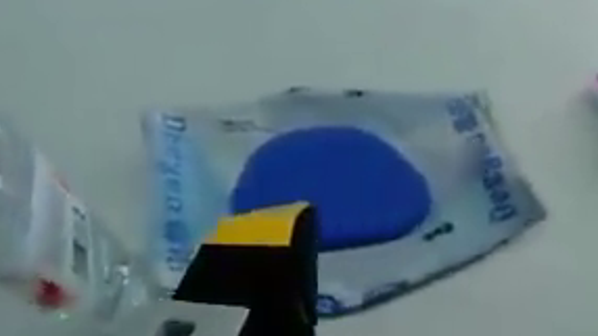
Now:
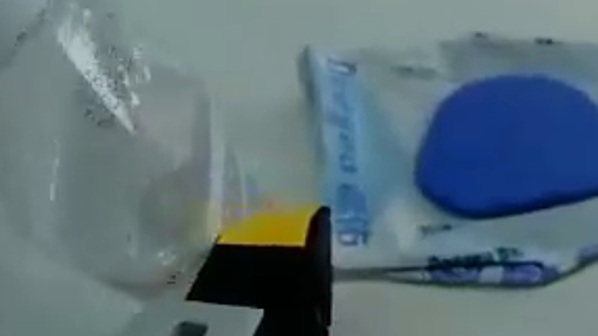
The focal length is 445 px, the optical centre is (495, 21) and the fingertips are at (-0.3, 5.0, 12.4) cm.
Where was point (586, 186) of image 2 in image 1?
[381, 231]
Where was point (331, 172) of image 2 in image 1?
[160, 213]
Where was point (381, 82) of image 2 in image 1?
[208, 135]
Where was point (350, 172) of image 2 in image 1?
[176, 212]
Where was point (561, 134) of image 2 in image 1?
[359, 182]
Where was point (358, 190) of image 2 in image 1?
[183, 227]
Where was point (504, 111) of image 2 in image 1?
[311, 161]
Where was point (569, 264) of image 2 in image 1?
[357, 301]
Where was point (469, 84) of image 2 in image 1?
[281, 136]
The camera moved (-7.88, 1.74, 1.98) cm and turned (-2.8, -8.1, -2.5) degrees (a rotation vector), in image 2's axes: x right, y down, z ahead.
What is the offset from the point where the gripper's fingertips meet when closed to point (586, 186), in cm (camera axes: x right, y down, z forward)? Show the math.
In image 1: (381, 231)
Lens distortion: too large to triangulate
Depth ≈ 20.1 cm
Right of the camera ≈ 4.4 cm
Down from the camera ≈ 8.0 cm
From the fingertips = (right, down, depth) − fingertips = (4.4, 8.0, 20.1) − (-0.3, 5.0, 12.4) = (4.7, 3.0, 7.7) cm
Between the fingers? no
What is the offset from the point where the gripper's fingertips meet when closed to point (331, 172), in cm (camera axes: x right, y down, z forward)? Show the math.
In image 1: (160, 213)
Lens distortion: too large to triangulate
Depth ≈ 17.0 cm
Right of the camera ≈ -6.9 cm
Down from the camera ≈ 6.3 cm
From the fingertips = (right, down, depth) − fingertips = (-6.9, 6.3, 17.0) − (-0.3, 5.0, 12.4) = (-6.6, 1.3, 4.6) cm
Between the fingers? no
